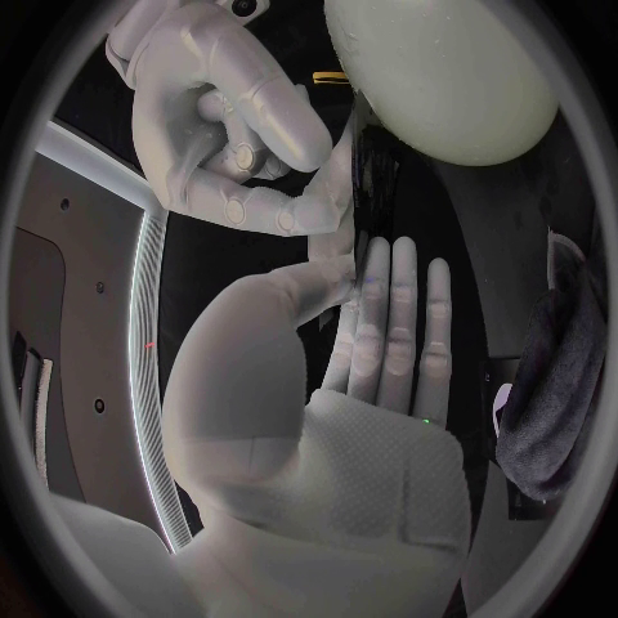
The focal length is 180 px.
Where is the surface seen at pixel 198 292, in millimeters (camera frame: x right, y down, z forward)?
(-578, -70, 798)

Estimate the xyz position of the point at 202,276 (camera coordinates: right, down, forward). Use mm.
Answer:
(-556, -138, 797)

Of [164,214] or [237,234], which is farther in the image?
[164,214]

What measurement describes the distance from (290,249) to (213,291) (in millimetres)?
424

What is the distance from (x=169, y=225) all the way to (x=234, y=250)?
2.741 ft

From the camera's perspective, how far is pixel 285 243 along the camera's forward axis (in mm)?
638

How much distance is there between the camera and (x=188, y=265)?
2.806ft

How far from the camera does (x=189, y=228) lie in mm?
890

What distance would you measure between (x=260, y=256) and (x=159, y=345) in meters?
0.948

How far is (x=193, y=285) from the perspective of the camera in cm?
82.0

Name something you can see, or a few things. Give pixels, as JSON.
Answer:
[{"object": "balloon", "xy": [444, 71]}, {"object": "grey crumpled cloth", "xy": [555, 386]}]

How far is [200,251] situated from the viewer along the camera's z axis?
82.5cm

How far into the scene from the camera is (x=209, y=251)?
0.796 meters

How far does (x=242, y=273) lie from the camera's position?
702mm

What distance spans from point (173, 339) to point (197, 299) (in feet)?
1.035

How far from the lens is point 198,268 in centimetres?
81.5

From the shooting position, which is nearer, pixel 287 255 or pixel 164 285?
pixel 287 255
